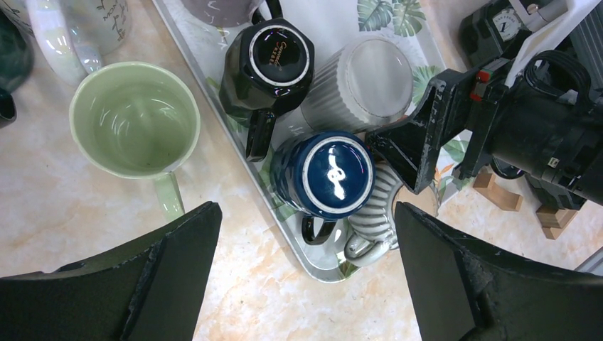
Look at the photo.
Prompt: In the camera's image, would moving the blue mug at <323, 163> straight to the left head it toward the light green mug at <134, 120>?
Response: Yes.

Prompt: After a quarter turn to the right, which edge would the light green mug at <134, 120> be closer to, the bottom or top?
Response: Top.

